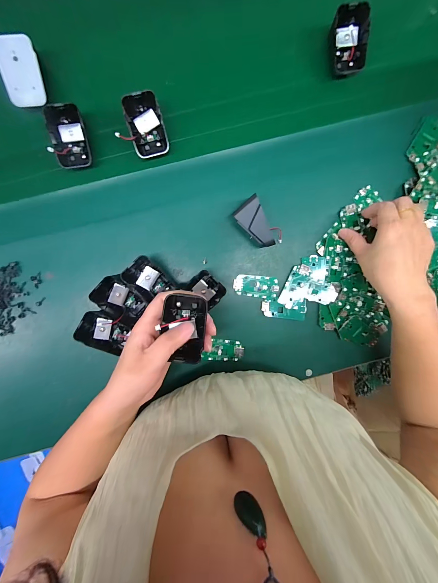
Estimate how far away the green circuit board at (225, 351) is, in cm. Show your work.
Edge pixels: (202, 352), (244, 354)
Physical size ~ 6.0 cm
Size in the image = sqrt((244 - 202)**2 + (354 - 352)**2) = 42 px
Focal length ~ 250 px
Depth = focal length * physical size / size in the image = 250 * 6.0 / 42 = 35.7 cm
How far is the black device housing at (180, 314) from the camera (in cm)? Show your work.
Edge pixels: (182, 293), (182, 362)
Physical size ~ 7.0 cm
Size in the image = 362 - 293 = 69 px
Depth = focal length * physical size / size in the image = 250 * 7.0 / 69 = 25.4 cm
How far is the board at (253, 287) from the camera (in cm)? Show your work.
Edge pixels: (232, 284), (279, 289)
Physical size ~ 6.6 cm
Size in the image = sqrt((279 - 232)**2 + (289 - 284)**2) = 47 px
Depth = focal length * physical size / size in the image = 250 * 6.6 / 47 = 35.1 cm
